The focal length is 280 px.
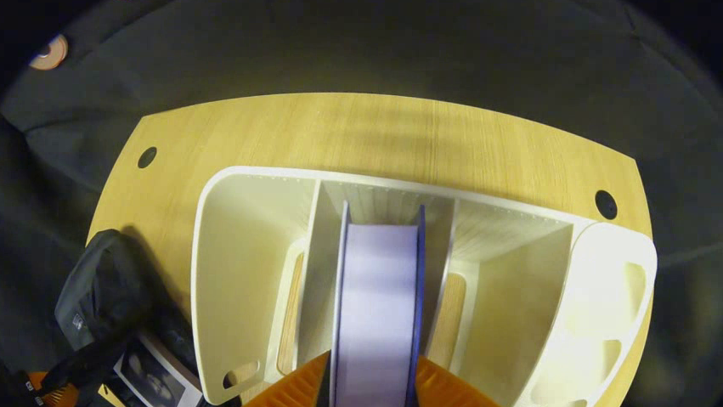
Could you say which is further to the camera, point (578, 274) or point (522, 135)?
point (522, 135)

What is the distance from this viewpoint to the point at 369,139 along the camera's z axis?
0.386m

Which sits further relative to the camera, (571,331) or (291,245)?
(291,245)

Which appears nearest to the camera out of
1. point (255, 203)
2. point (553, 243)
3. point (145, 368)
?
point (553, 243)

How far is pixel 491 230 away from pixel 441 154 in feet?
0.699

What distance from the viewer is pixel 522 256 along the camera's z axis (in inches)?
7.71

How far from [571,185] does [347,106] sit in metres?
0.381

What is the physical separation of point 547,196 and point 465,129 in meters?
0.166

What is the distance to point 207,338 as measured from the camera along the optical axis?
169mm

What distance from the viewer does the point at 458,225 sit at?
7.24 inches

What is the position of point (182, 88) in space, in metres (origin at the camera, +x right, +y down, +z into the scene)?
(-0.324, -0.262, 0.381)

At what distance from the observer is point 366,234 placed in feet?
0.417

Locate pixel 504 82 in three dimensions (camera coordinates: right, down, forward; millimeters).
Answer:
(179, -186, 284)

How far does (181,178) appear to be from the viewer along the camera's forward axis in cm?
40.2

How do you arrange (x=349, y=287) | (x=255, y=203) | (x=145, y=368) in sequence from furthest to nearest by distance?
(x=145, y=368)
(x=255, y=203)
(x=349, y=287)

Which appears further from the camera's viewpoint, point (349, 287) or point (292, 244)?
point (292, 244)

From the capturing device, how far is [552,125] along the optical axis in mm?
356

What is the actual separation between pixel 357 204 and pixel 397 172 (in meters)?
0.197

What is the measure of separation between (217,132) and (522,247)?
1.627 feet

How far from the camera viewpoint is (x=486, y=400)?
0.072 m

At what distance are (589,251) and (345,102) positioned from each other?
15.82 inches

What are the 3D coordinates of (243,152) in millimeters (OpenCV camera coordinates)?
(-187, -99, 404)

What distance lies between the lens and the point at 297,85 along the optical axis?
40.2 centimetres
